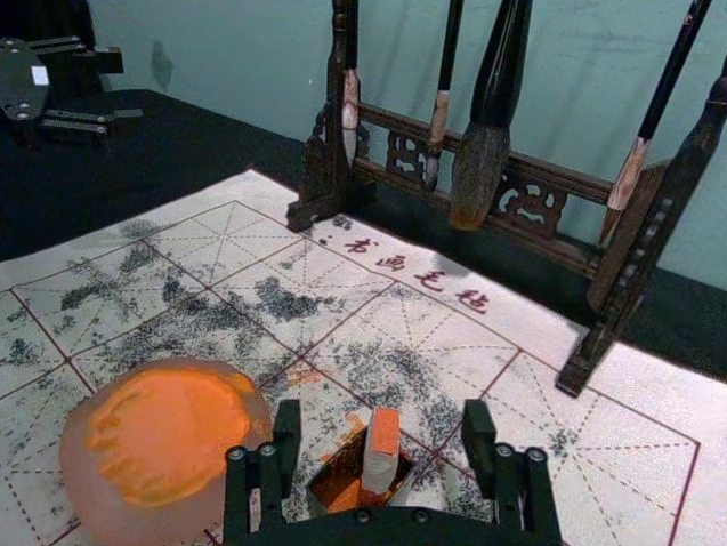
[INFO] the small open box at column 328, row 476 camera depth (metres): 0.183
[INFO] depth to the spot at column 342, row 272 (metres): 0.347
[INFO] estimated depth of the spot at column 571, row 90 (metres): 0.355
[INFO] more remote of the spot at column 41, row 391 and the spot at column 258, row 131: spot at column 258, row 131
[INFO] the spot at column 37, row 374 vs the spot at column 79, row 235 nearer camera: spot at column 37, row 374
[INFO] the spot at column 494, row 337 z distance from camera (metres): 0.291
